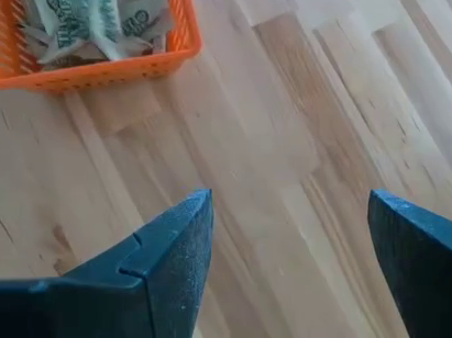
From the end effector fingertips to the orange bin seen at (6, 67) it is 19 centimetres.
